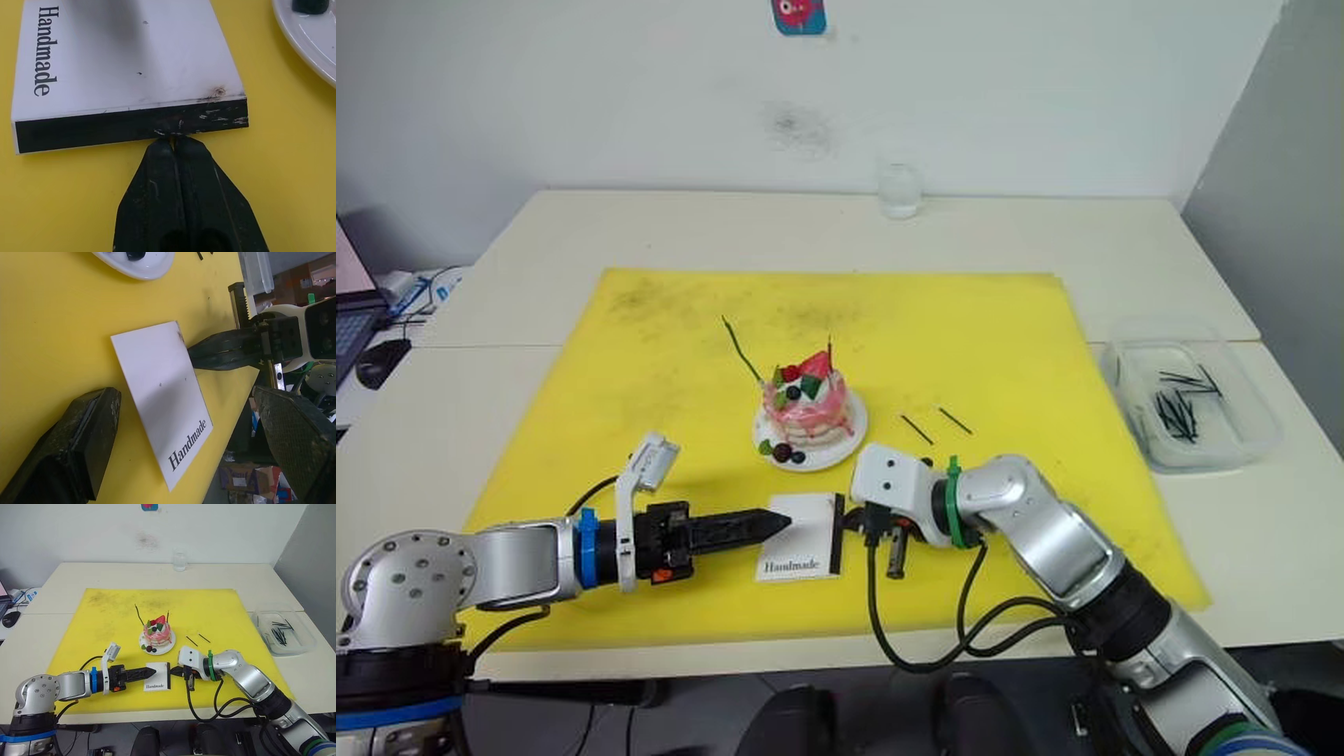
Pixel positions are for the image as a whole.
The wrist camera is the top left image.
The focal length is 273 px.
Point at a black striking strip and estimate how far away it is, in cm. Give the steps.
Position in the image: (128, 128)
Edge pixels: (17, 137), (247, 112)
Size in the image = sqrt((247 - 17)**2 + (137 - 112)**2) = 231 px
True size ~ 8.3 cm
Distance from the camera = focal length * true size / size in the image = 273 * 8.3 / 231 = 9.8 cm
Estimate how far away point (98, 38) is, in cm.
11.1
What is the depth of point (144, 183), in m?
0.072
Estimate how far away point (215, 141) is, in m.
0.103
